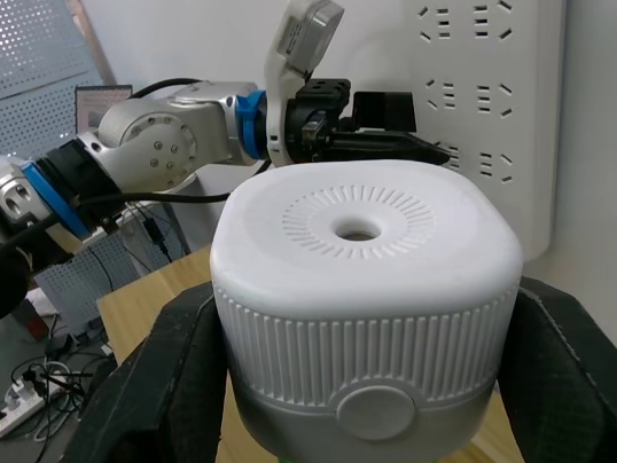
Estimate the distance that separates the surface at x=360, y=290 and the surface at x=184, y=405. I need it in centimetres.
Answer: 3.0 centimetres
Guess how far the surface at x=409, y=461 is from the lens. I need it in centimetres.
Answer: 8.0 centimetres
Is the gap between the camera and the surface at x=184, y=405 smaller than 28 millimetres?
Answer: No
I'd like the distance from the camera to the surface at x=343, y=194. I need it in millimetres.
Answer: 96 millimetres
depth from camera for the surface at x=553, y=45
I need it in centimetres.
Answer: 22.0 centimetres
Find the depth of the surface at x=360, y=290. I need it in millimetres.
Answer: 65 millimetres
